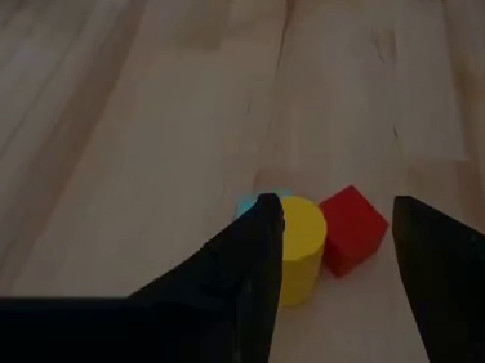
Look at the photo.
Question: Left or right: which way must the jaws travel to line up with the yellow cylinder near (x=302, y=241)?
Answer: Left.

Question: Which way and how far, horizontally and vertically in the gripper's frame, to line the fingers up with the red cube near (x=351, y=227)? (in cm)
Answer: The gripper should go 1.1 centimetres to the right and 5.0 centimetres down.

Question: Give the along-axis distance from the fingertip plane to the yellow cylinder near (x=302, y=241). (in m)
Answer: 0.045 metres from the fingertips.

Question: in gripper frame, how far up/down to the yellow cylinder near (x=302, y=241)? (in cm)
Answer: It's 3.6 centimetres down in the gripper's frame.

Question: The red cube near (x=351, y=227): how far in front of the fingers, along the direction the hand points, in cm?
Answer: 7.9 centimetres ahead.

